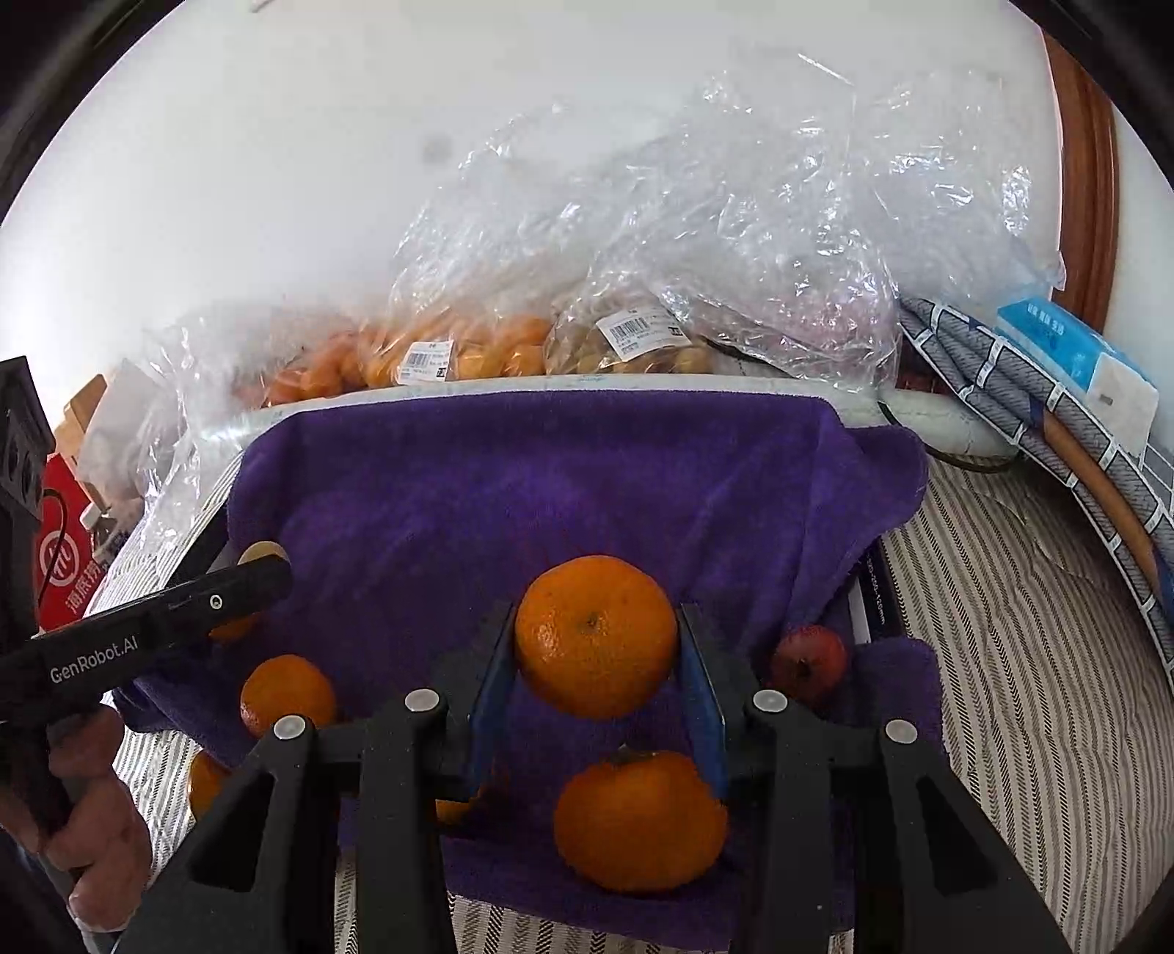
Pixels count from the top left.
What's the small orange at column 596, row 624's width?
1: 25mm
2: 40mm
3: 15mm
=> 2
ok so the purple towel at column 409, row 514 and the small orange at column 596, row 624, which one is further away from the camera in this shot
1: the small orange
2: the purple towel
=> 2
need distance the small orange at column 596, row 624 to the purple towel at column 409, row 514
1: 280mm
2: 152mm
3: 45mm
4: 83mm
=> 2
